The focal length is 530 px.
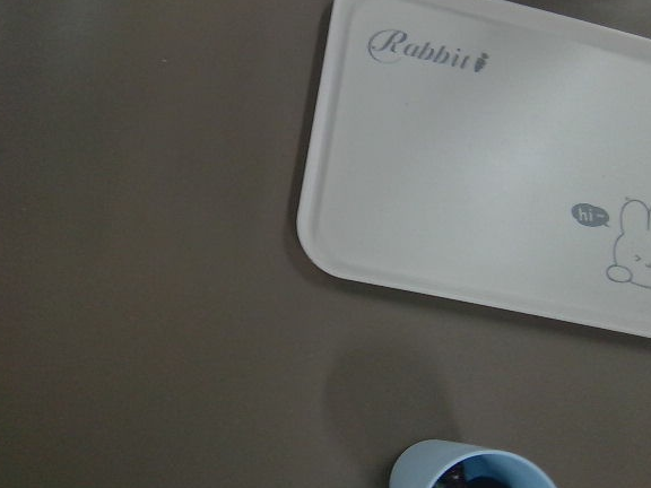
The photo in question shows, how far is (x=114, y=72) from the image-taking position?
1.128ft

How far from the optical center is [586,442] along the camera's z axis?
34.9 cm

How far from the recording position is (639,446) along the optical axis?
354mm

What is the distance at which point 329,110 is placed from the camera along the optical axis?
359mm

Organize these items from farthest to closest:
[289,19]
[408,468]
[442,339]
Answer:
[289,19], [442,339], [408,468]

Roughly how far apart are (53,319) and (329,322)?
0.550ft

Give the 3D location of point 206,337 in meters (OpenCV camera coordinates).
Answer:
(-0.074, 0.058, 0.324)

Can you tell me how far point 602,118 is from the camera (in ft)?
1.29

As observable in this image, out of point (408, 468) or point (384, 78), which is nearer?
point (408, 468)

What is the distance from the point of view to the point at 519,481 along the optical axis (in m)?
0.29

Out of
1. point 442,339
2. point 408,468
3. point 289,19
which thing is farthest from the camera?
point 289,19

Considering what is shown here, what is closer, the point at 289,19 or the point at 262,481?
the point at 262,481

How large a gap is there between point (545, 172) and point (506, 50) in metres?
0.10

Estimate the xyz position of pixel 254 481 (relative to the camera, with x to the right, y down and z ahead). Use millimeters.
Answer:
(-42, 142, 314)

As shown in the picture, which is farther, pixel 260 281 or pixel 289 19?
pixel 289 19

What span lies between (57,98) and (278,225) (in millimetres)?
165

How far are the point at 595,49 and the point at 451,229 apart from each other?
0.19 metres

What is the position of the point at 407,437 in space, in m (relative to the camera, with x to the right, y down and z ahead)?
(0.051, 0.122, 0.332)

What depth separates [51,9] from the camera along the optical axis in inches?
13.55

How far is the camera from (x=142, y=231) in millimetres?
329

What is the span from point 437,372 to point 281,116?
0.650 feet

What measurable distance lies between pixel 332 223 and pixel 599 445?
22.8 centimetres

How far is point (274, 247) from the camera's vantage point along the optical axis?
0.34m
